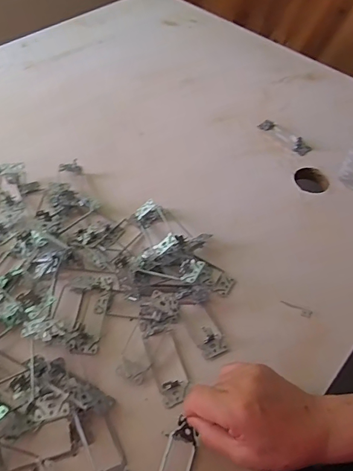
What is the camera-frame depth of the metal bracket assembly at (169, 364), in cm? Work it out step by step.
Edges: (154, 334), (180, 403)
Actual size parallel to the image plane ~ 8.6 cm
Size in the image = sqrt((180 - 154)**2 + (403 - 334)**2) = 74 px
Focal length ~ 400 px
Depth = focal length * actual size / size in the image = 400 * 8.6 / 74 = 46.5 cm
